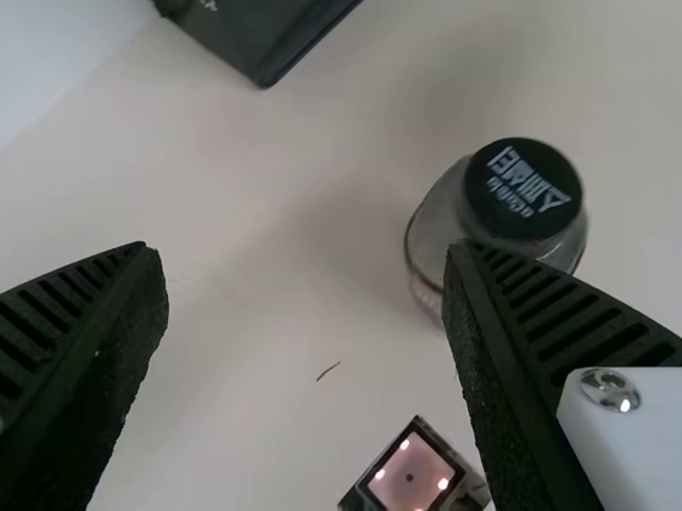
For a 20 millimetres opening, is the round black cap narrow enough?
no
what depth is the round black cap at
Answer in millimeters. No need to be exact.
roughly 155 millimetres
